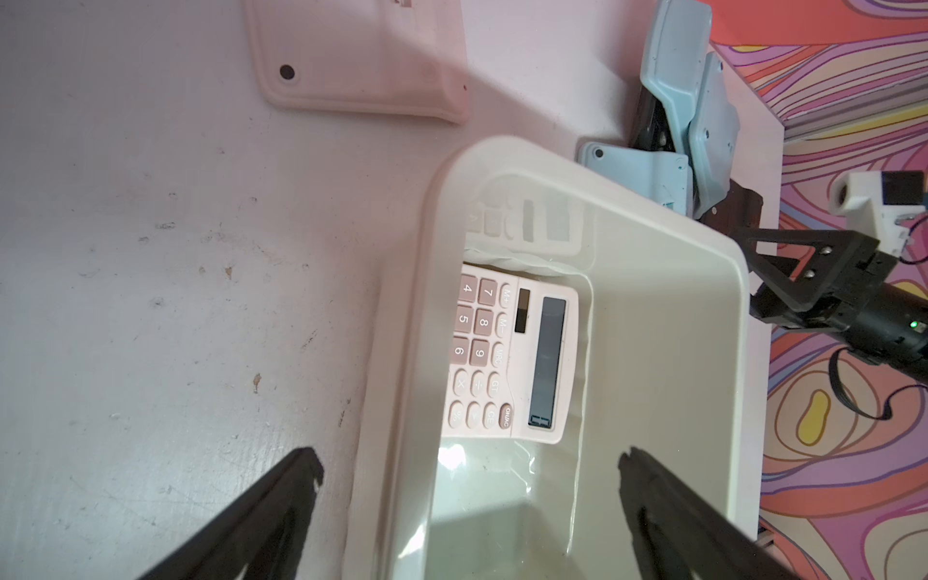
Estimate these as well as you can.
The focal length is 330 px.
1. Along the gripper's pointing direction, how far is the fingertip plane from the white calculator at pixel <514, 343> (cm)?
About 13.3 cm.
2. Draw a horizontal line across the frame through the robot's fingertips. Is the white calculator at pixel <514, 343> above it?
Yes.
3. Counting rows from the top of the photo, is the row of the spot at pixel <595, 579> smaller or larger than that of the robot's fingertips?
The row number is larger for the spot at pixel <595, 579>.
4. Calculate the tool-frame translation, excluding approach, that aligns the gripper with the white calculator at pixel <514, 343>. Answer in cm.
Go 3.5 cm right and 5.6 cm down.
